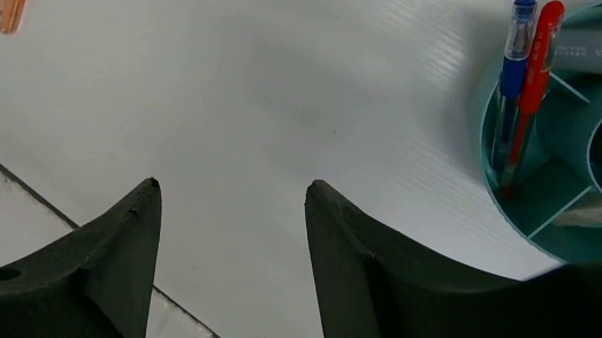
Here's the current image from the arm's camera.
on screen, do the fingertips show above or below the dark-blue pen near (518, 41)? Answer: The fingertips appear below the dark-blue pen near (518, 41) in the photo.
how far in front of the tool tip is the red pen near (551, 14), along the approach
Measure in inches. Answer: Estimated 3.4 in.
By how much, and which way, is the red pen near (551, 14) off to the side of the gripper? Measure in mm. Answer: 144 mm to the right.
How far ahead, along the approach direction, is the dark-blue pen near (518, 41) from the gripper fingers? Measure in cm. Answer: About 8.7 cm, forward only.
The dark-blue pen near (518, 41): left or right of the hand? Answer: Right!
